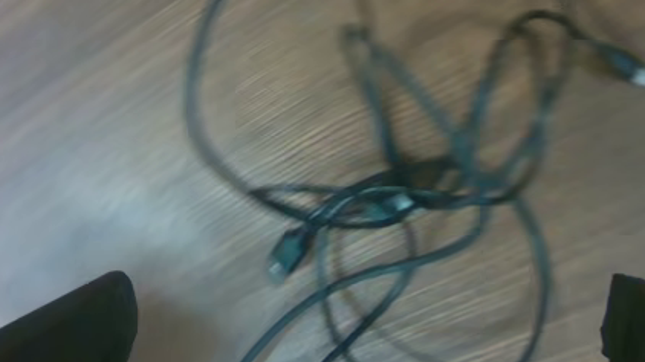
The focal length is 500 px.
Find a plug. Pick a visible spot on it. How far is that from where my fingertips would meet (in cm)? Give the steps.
Where the fingertips would meet: at (376, 299), depth ≈ 9.5 cm
Plug: at (292, 249), depth ≈ 24.2 cm
Ahead = object depth − fingertip depth = 24.2 − 9.5 = 14.7 cm
Right of the fingertips ≈ -4.1 cm
Down from the fingertips ≈ 3.0 cm
Distance = √(ahead² + right² + down²) = √(14.7² + (-4.1)² + 3.0²) = 15.6 cm
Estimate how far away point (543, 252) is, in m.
0.220
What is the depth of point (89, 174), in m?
0.289
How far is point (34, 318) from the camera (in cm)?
7.1
